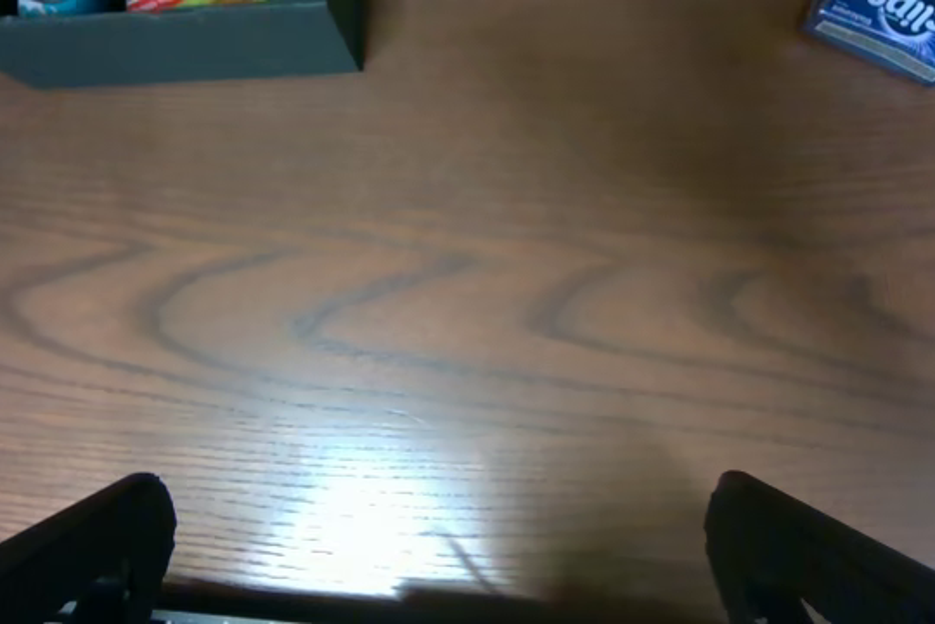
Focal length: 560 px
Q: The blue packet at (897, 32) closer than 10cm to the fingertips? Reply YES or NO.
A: NO
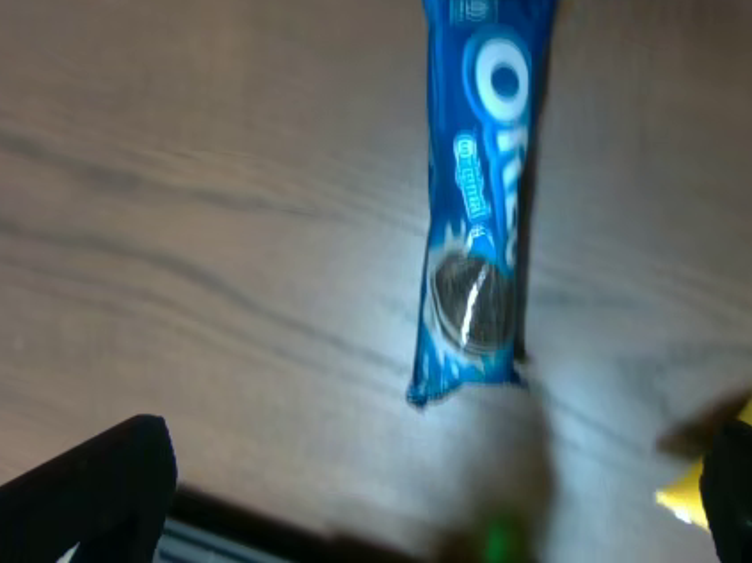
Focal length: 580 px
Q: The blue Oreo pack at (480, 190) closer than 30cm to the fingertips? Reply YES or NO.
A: YES
